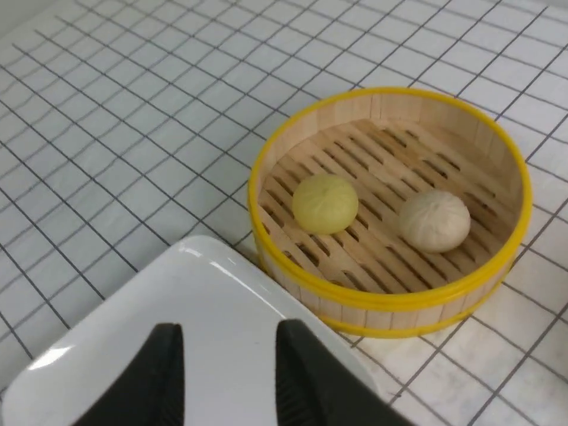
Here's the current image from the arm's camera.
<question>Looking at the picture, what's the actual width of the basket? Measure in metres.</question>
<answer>roughly 0.211 meters</answer>
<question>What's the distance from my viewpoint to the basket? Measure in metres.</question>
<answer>Approximately 0.516 meters.</answer>
